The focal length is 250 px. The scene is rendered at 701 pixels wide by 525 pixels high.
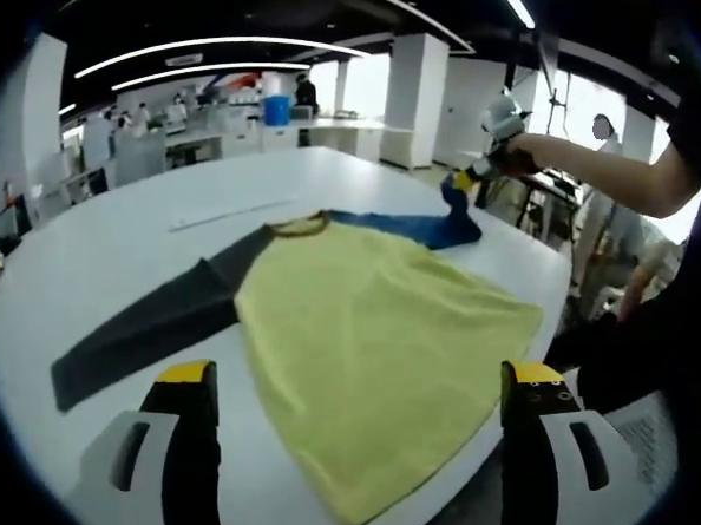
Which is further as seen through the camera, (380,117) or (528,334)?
(380,117)

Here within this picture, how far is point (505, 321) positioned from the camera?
0.29 meters

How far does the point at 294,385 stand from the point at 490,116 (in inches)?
18.47

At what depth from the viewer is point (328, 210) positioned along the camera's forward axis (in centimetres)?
50.8

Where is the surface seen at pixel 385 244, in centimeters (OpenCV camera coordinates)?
(5.8, -2.9, 41.2)

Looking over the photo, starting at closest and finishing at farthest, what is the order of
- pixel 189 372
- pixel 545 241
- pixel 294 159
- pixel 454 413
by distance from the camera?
pixel 189 372
pixel 454 413
pixel 294 159
pixel 545 241

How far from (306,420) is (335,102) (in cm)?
646.6

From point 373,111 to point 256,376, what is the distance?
560.2 cm

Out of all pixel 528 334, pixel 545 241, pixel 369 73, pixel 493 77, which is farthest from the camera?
pixel 369 73

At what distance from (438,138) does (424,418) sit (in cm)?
540.7

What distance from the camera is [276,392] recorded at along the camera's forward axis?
7.95 inches

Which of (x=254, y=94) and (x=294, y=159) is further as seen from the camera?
(x=254, y=94)

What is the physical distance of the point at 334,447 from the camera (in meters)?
0.16

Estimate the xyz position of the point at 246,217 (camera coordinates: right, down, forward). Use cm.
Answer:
(-21.3, -9.1, 47.5)

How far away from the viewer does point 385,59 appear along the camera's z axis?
3.99m

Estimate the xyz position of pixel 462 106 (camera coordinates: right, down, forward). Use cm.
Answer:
(216.5, -304.9, 386.2)

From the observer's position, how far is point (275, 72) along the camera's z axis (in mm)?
4790

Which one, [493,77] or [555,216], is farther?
[493,77]

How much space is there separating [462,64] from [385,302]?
18.046 ft

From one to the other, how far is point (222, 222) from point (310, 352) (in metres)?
0.34

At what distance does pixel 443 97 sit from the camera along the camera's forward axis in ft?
13.32

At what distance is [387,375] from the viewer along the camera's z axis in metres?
0.23

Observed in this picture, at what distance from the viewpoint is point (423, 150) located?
419.3 cm
